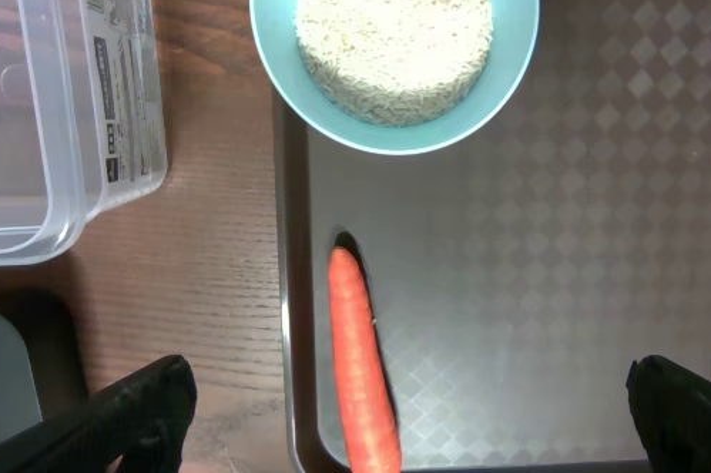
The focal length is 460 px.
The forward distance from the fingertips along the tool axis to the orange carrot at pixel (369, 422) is 0.105 meters.
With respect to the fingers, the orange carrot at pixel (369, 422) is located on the left.
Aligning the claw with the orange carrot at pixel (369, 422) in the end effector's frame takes 0.024 meters to the left and 0.138 meters down.
